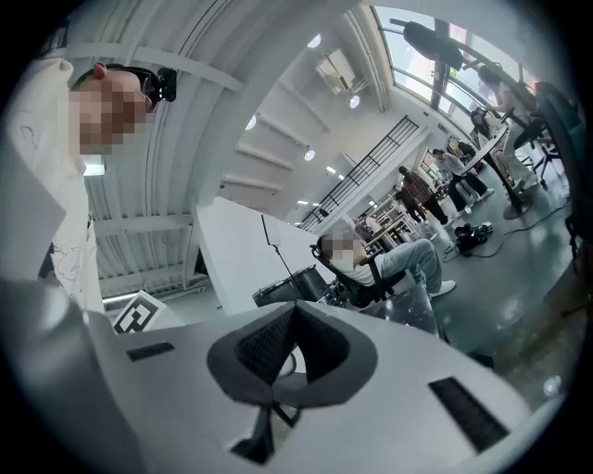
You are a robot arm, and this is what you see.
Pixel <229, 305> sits 1.21 meters from the camera.
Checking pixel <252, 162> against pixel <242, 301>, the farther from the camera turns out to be pixel <252, 162>.
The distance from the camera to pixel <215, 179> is 1.51 meters.
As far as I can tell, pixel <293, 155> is 6.70 meters from the camera.
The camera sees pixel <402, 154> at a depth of 4.36 meters.
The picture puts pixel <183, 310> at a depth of 3.14 meters.
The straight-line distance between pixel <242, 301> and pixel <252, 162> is 6.04 meters.
